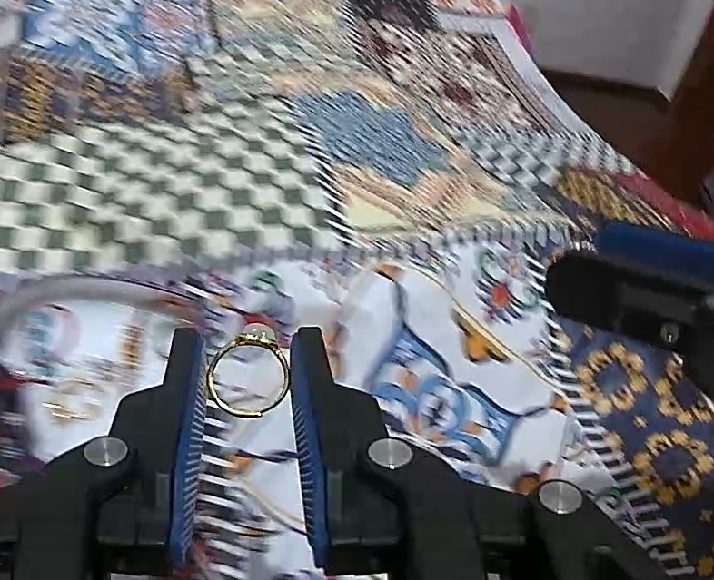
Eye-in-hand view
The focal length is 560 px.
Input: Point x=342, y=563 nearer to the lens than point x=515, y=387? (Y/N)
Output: Y
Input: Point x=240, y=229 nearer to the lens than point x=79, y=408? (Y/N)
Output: N
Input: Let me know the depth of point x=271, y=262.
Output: 276 millimetres
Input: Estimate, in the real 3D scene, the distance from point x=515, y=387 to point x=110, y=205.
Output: 243 millimetres
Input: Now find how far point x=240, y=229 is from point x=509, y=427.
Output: 175 millimetres
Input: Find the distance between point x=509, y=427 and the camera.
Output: 280 millimetres
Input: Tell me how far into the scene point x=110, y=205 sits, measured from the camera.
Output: 281 millimetres
